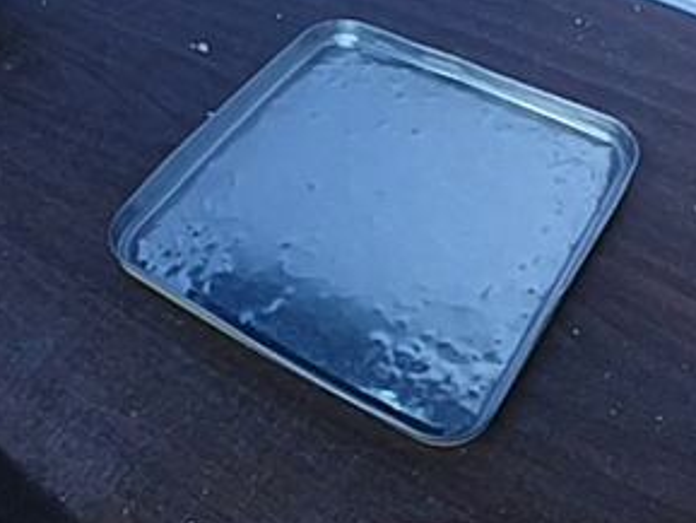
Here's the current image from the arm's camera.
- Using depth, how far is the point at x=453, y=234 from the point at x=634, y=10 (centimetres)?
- 20.3 cm
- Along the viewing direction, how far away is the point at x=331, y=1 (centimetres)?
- 45.8 cm
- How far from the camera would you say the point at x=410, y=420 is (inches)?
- 11.9 in
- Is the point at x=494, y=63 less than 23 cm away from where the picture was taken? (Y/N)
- N
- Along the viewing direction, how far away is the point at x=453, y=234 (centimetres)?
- 35.0 cm
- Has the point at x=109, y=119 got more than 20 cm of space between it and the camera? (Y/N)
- Y
